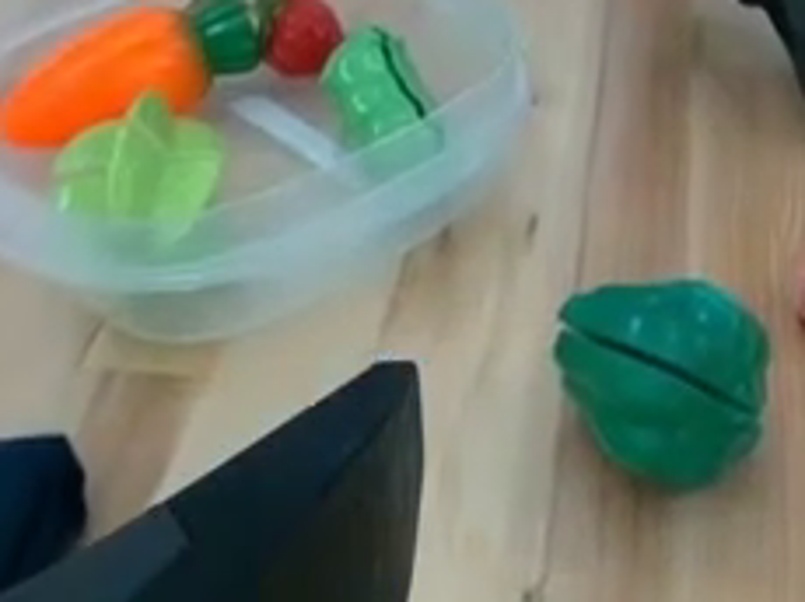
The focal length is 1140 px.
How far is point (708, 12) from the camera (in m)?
0.472
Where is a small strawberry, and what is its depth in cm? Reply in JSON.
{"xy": [302, 26], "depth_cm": 40.9}
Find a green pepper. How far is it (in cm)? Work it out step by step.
Location: (659, 341)
Edges: (661, 281), (661, 481)
Apparent size = 481 - 281 = 200 px
Physical size ≈ 4.7 cm
Distance = focal length · physical size / apparent size = 1140 · 4.7 / 200 = 26.8 cm
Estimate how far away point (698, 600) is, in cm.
25.6
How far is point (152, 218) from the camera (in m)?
0.289
